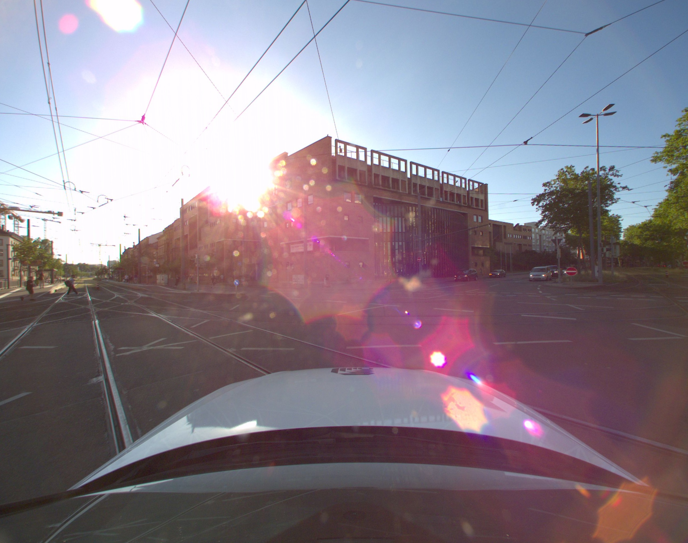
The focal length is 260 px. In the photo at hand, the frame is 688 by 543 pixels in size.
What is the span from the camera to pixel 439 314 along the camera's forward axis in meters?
8.87

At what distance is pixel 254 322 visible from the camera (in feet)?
26.3

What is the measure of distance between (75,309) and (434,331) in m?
17.2

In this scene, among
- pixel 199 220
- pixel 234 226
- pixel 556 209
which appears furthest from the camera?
pixel 199 220

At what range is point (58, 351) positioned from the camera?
5374 mm

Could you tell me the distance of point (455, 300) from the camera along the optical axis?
1269cm

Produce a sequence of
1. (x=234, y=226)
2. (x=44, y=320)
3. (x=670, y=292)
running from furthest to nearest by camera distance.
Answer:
(x=234, y=226) > (x=670, y=292) > (x=44, y=320)

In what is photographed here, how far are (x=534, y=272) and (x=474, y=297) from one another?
825 inches

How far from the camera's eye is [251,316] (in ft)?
30.4

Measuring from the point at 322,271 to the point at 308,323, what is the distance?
28464 mm

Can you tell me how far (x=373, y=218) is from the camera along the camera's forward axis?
39.2 m

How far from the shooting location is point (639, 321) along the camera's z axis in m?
7.05

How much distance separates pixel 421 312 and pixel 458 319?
1625 mm

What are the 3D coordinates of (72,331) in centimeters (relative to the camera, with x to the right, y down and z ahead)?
(-785, 171, 731)

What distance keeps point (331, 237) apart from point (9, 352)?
30.9 meters

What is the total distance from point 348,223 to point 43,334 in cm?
3183

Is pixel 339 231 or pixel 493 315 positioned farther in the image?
pixel 339 231

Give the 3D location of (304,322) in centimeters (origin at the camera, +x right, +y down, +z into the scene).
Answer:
(-140, 163, 809)

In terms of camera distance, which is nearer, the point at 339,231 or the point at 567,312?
the point at 567,312

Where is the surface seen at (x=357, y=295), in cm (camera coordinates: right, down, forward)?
(58, 163, 1672)

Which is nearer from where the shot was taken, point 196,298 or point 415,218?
point 196,298

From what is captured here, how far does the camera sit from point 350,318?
27.5ft

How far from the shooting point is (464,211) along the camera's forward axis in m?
51.7
